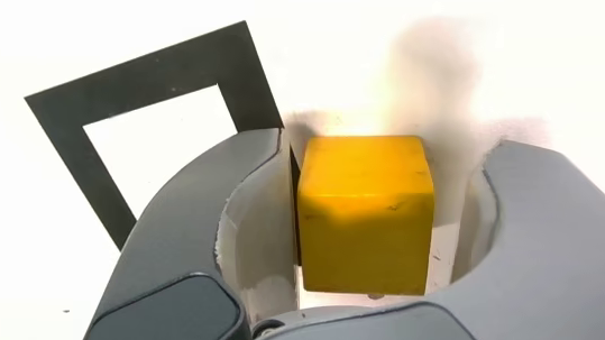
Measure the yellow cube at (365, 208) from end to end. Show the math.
Real span ≈ 5.3 cm
Endpoints: (365, 137), (365, 292)
Span in pixels = 292 − 137 = 155 px
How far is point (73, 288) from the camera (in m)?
0.225
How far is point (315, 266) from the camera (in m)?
0.132
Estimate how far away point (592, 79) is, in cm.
13.9
